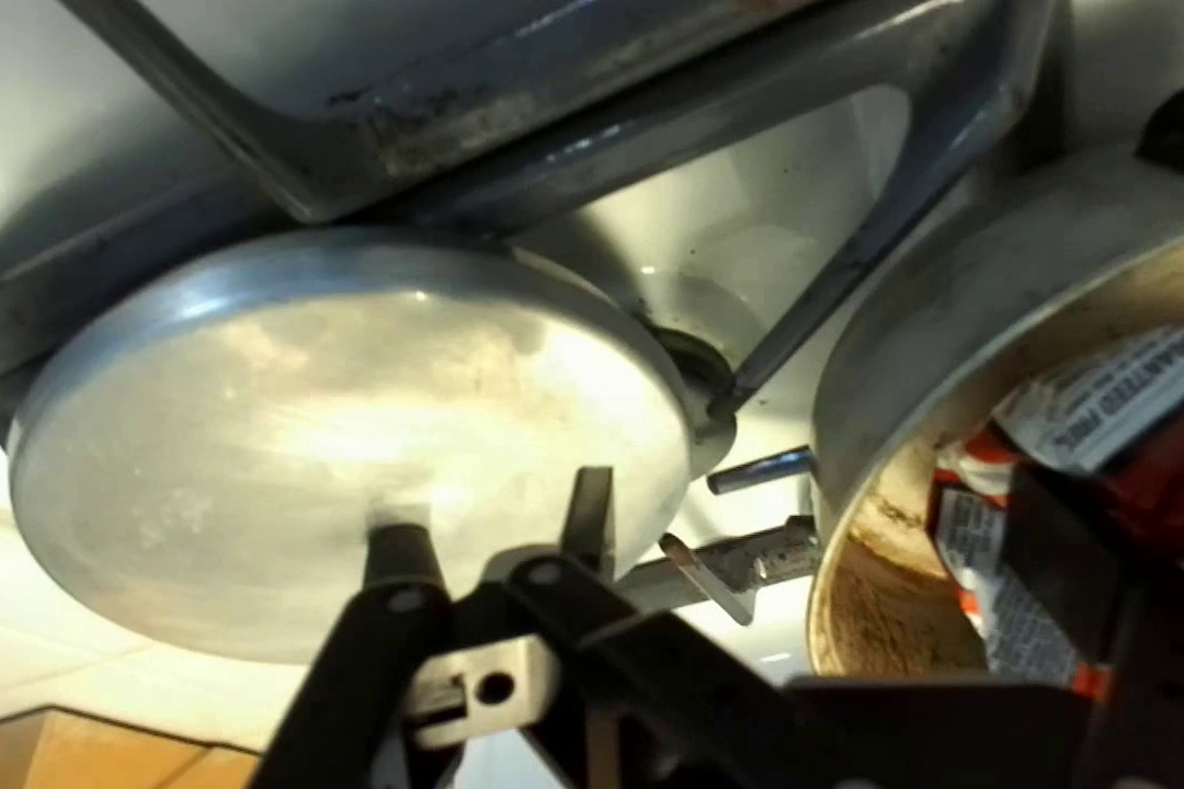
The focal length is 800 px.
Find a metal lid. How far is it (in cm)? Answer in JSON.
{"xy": [361, 376], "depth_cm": 14.5}
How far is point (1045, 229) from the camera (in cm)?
14.4
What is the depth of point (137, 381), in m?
0.143
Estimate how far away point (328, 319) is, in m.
0.137
